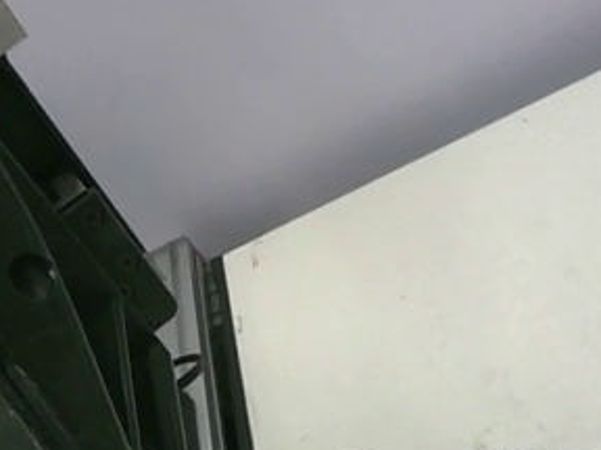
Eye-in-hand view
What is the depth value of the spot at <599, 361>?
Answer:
That's 47.1 centimetres.
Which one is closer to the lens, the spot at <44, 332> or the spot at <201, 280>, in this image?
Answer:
The spot at <44, 332>, it seems.
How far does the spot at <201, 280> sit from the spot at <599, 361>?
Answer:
Best guess: 33.5 centimetres.
